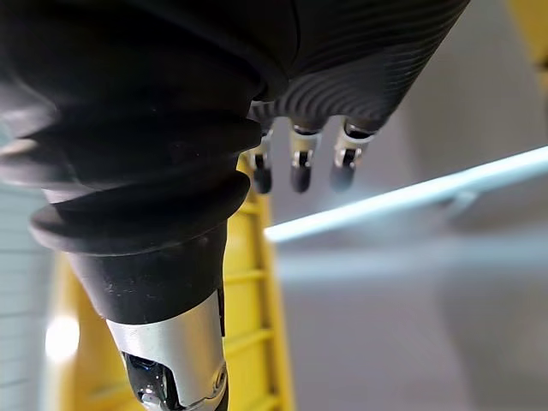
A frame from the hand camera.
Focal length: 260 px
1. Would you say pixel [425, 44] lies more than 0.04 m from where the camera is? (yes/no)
yes
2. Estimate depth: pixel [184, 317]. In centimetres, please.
roughly 8.2 cm
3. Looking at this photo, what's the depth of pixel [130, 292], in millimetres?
roughly 75 mm
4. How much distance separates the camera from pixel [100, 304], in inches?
roughly 3.1 in
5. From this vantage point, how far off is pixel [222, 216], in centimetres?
roughly 6.8 cm
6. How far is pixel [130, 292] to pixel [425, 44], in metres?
roughly 0.104 m
